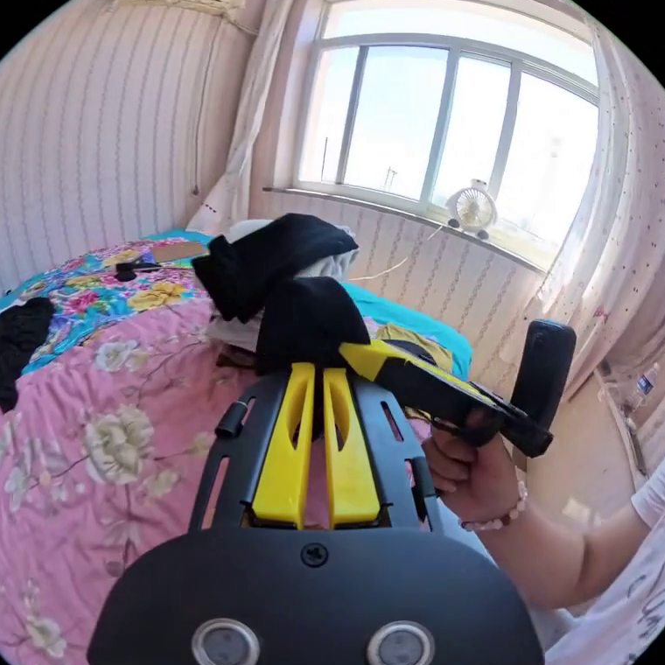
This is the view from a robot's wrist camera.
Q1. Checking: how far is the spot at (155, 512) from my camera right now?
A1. Its depth is about 10.1 inches.

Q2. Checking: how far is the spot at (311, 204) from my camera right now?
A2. Its depth is about 66.5 inches.

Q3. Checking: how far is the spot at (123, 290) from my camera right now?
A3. Its depth is about 31.5 inches.

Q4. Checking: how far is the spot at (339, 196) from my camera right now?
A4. Its depth is about 64.4 inches.

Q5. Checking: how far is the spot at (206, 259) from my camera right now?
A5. Its depth is about 17.8 inches.

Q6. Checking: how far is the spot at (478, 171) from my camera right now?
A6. Its depth is about 47.3 inches.

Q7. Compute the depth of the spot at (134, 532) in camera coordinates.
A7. I'd estimate 8.6 inches.

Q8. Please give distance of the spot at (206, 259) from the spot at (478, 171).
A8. Just about 63.6 inches.

